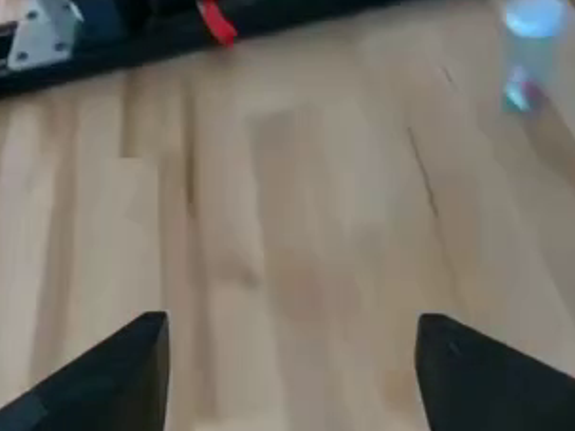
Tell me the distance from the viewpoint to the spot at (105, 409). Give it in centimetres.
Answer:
approx. 6.9 cm
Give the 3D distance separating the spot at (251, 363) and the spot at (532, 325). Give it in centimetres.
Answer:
approx. 13.0 cm
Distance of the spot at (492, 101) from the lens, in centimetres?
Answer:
approx. 37.6 cm
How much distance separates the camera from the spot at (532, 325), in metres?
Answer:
approx. 0.286 m
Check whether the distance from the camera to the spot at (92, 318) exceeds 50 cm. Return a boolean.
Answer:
false
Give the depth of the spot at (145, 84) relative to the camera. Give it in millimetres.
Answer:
approx. 446 mm
